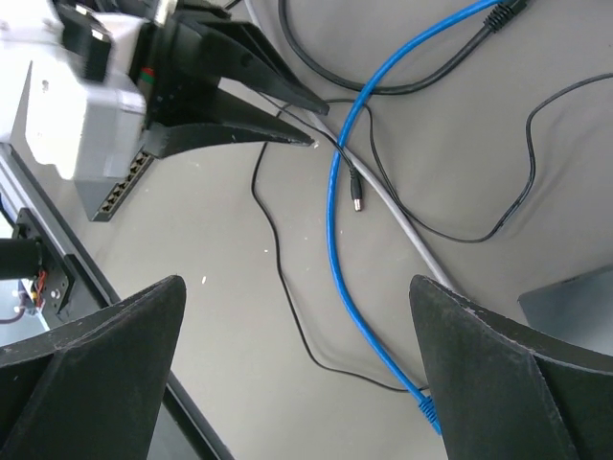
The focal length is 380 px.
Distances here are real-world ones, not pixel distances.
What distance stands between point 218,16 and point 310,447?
33.7cm

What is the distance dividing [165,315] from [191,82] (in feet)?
0.471

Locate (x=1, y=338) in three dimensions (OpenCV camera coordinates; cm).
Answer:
(-55.2, 19.1, 67.1)

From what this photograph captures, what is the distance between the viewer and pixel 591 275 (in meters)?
0.206

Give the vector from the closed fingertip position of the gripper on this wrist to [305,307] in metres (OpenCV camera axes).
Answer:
(0.003, 0.044, 0.178)

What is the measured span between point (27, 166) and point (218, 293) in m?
0.496

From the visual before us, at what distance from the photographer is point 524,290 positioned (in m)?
0.237

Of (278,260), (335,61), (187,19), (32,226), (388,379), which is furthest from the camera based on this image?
(32,226)

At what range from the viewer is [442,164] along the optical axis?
0.868 ft

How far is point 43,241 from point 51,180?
0.319 ft

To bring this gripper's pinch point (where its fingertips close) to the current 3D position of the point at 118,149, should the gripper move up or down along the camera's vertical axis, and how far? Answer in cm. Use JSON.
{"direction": "up", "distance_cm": 5.3}

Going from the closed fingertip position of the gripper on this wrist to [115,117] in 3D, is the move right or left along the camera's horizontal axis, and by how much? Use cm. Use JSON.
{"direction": "left", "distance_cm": 6.8}

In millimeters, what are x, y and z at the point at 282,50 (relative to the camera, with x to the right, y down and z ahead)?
(-22, -167, 341)

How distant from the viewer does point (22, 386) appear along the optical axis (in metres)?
0.062

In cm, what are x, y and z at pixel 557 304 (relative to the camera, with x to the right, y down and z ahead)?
(14.1, 4.0, 20.7)

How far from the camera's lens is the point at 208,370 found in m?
0.393

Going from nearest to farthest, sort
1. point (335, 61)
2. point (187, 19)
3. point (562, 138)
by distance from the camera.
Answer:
point (187, 19) → point (562, 138) → point (335, 61)

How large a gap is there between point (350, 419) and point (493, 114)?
0.253m

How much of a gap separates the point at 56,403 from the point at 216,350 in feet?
1.084

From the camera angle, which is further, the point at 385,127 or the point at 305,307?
the point at 305,307

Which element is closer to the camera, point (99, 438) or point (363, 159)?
point (99, 438)

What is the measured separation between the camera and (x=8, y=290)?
2.145 feet

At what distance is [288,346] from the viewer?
336 millimetres

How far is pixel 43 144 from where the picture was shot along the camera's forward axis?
13.7cm

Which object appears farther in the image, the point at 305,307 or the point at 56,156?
the point at 305,307

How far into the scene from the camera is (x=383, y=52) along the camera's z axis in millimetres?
288

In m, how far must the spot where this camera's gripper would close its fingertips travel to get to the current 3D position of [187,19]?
0.136
